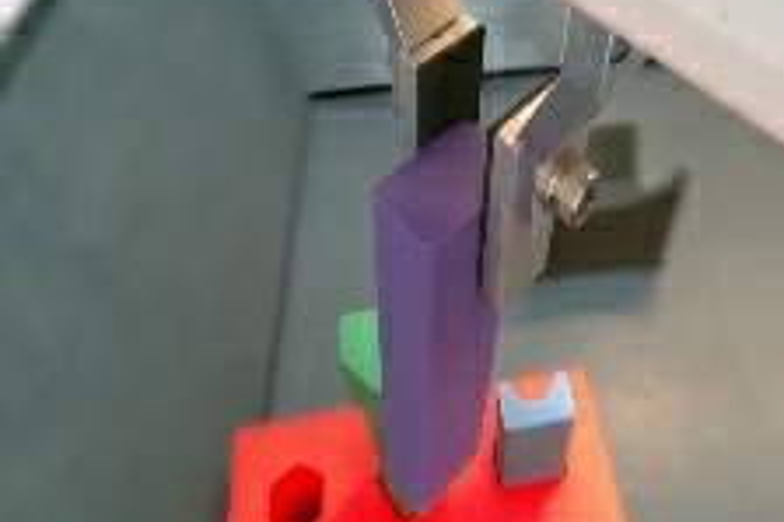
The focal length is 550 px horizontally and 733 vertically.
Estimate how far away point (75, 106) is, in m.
0.378
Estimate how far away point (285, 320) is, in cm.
46.1
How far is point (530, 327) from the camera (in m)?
0.442
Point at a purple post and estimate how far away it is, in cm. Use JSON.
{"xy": [435, 324], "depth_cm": 13.8}
